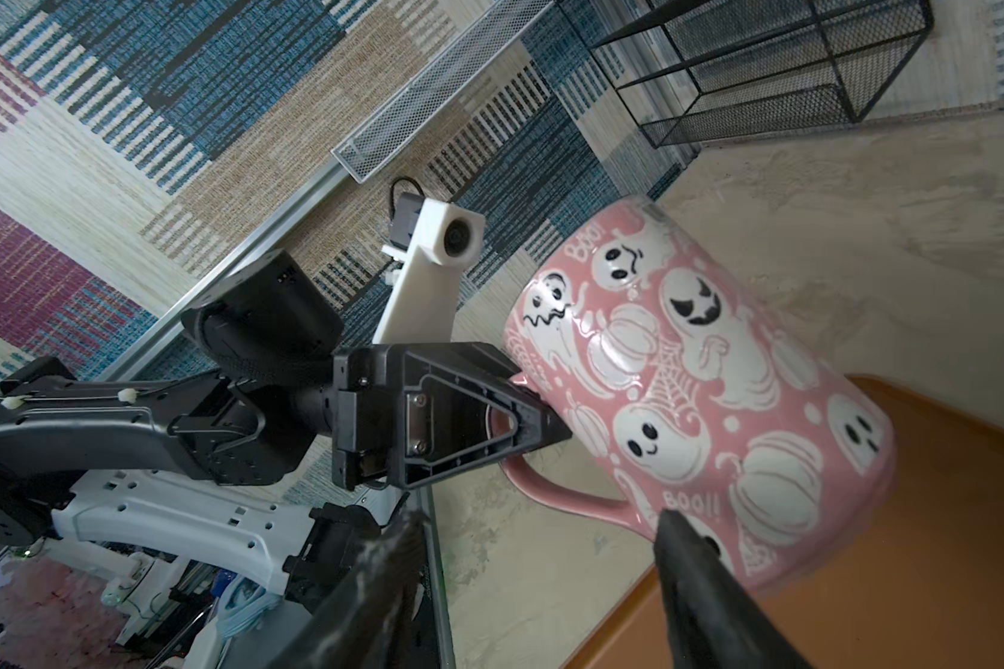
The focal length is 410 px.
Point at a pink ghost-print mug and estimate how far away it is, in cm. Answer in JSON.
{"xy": [728, 430], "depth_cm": 11.9}
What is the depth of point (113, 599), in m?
0.956
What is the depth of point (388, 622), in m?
0.075
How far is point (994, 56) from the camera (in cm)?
38.2
